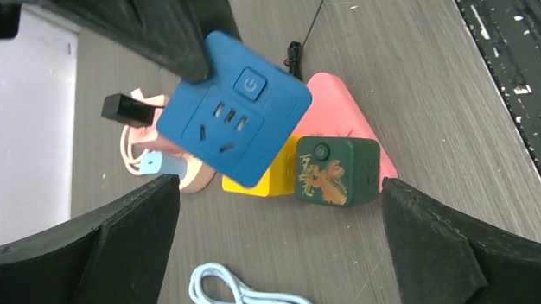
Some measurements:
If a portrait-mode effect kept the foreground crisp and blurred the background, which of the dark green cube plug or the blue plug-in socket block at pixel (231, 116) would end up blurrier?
the dark green cube plug
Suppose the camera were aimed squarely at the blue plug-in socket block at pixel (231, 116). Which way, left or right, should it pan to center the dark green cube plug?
right
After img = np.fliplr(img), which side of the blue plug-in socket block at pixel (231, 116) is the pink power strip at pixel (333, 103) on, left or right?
left
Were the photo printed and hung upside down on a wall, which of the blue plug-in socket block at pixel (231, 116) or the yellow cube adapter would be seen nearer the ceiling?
the yellow cube adapter
